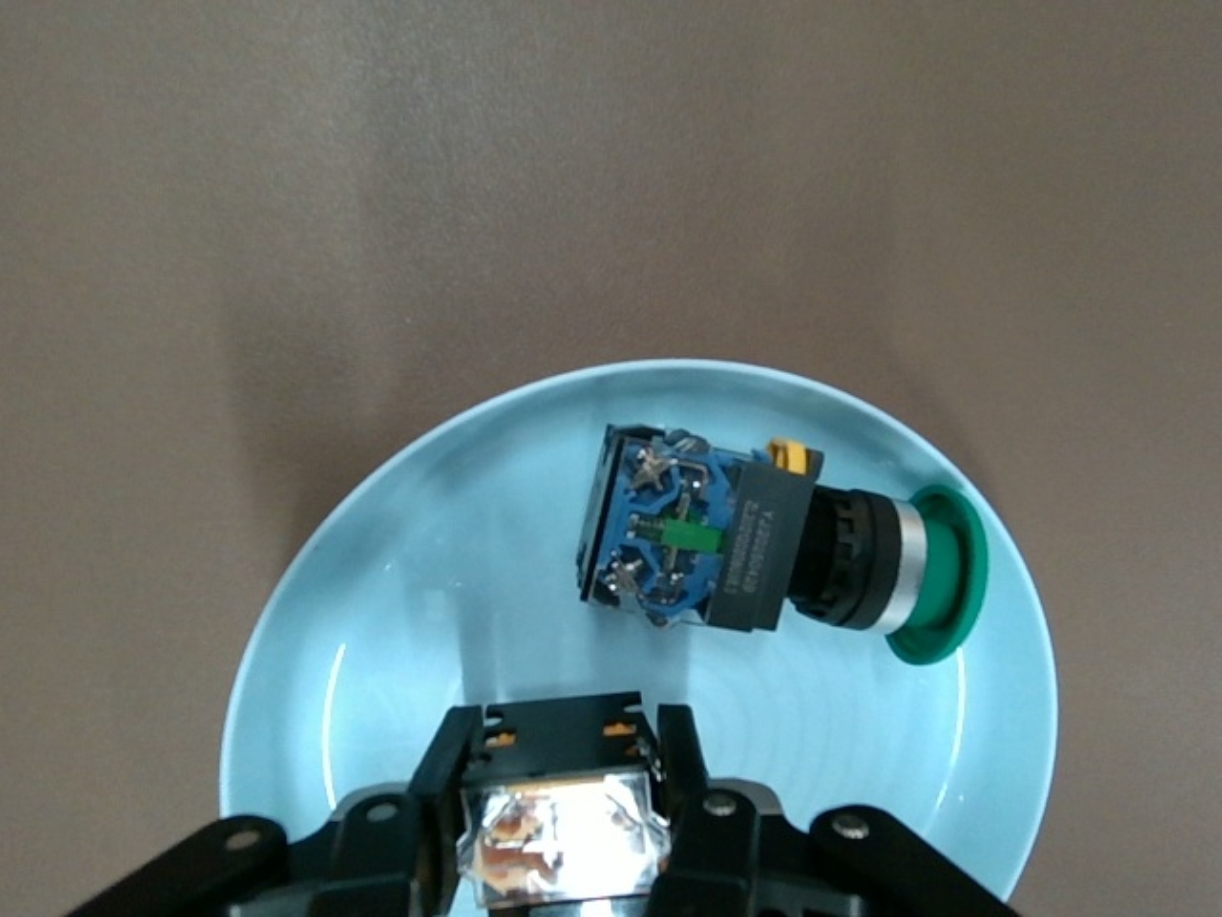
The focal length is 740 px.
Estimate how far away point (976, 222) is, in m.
0.166
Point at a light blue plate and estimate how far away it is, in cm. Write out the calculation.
Pixel: (430, 597)
Edges: (282, 582), (1048, 644)
Size in the image = √((1048 − 282)² + (644 − 582)²) = 769 px
True size ≈ 16.5 cm
Distance from the camera = focal length × true size / size in the image = 740 × 16.5 / 769 = 15.9 cm
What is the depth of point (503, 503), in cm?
16.1
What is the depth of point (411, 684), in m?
0.166
